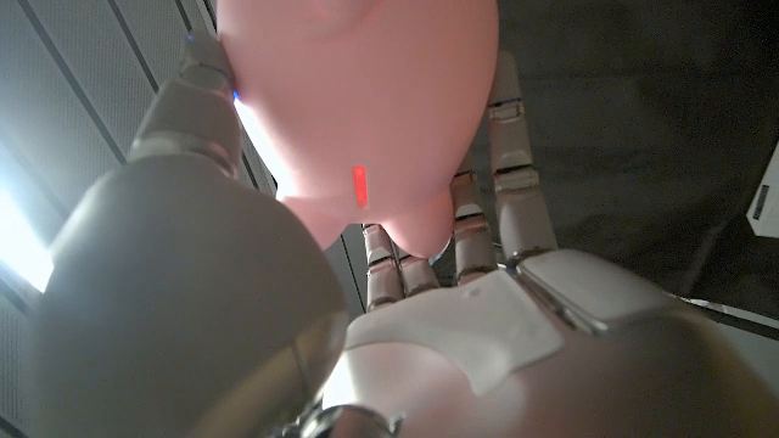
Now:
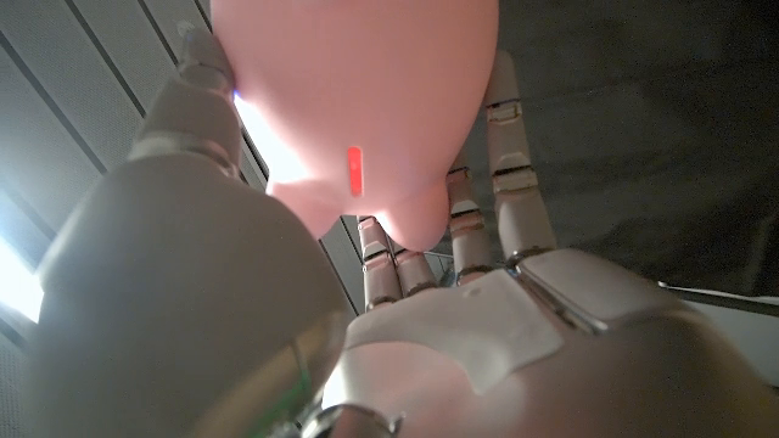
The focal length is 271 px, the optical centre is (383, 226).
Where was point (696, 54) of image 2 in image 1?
[693, 55]
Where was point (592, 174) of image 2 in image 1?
[576, 164]
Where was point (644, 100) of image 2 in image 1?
[637, 95]
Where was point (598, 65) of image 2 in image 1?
[600, 53]
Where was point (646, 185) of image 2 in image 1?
[624, 181]
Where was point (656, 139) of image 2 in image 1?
[641, 136]
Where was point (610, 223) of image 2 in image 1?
[585, 214]
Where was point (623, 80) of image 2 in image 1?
[621, 73]
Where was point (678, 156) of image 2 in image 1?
[657, 156]
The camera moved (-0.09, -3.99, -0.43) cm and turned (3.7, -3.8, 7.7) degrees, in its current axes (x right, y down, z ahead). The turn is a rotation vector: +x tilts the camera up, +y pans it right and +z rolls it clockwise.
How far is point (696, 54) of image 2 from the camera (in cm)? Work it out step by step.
In image 1: (693, 55)
Lens distortion: small, but non-square pixels can throw off triangulation
Estimated depth ≈ 39.3 cm
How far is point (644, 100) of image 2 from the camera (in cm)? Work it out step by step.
In image 1: (637, 95)
Lens distortion: small, but non-square pixels can throw off triangulation
Estimated depth ≈ 44.0 cm
